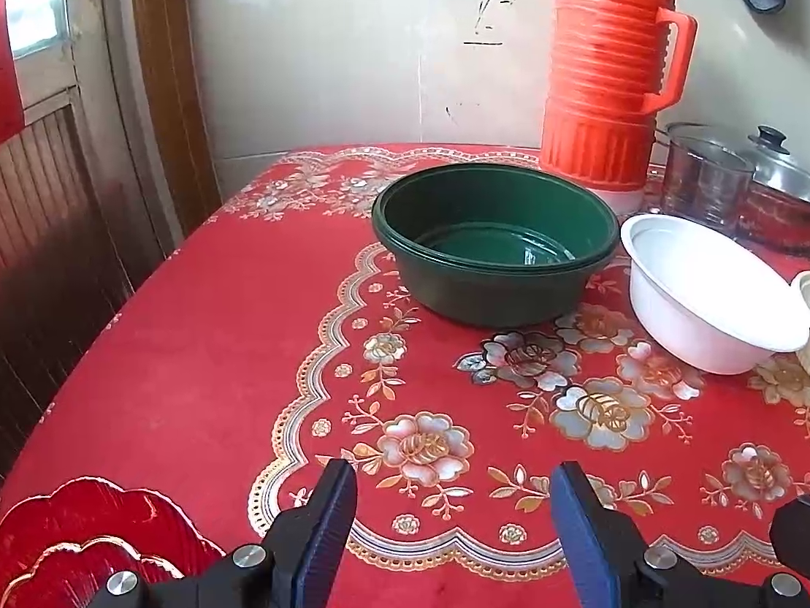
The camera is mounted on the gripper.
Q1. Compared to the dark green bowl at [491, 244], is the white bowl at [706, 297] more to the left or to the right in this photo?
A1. right

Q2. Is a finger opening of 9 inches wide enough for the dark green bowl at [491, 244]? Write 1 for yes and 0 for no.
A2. 1

